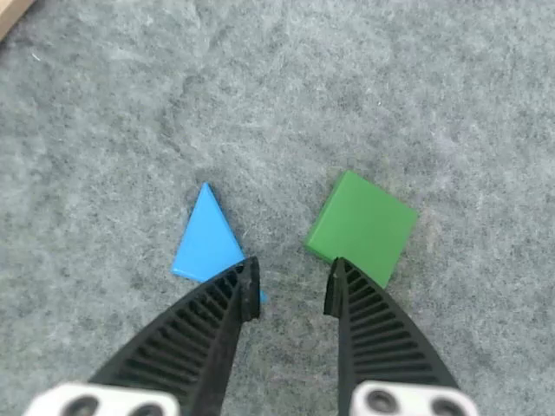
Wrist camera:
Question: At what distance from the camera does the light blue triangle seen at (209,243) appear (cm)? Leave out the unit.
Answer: 14

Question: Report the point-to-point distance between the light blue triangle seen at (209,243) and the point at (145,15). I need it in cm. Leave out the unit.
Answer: 9

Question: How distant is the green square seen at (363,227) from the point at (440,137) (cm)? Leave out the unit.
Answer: 6

